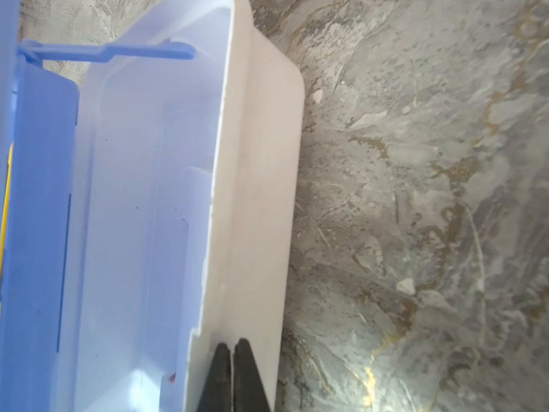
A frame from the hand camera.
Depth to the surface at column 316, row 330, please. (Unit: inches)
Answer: 5.3
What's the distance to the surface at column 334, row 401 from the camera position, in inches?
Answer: 5.1
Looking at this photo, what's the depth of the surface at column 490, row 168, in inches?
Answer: 4.1
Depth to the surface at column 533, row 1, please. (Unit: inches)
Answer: 4.0
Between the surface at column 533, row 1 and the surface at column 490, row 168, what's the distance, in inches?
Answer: 1.9
